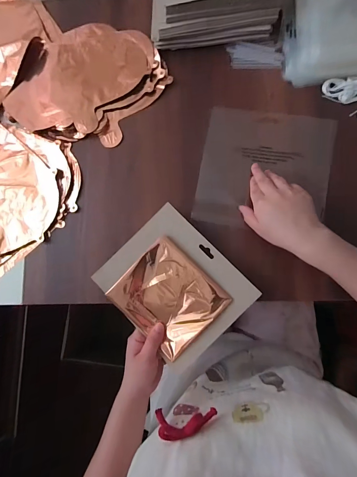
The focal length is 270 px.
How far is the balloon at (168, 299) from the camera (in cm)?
39.6
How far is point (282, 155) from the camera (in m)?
0.43
